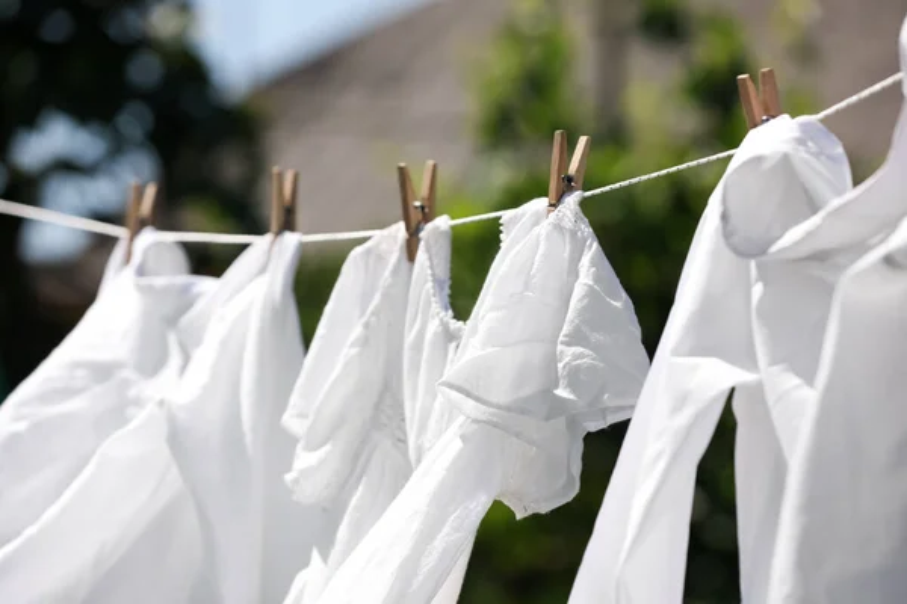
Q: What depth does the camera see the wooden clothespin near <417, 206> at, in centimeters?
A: 149 cm
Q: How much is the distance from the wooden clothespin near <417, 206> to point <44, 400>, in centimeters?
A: 35 cm
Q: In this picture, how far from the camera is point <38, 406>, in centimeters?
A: 160 cm
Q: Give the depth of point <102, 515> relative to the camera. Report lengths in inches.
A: 59 in
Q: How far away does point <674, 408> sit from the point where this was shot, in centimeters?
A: 124 cm
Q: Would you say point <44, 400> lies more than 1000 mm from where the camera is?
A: yep
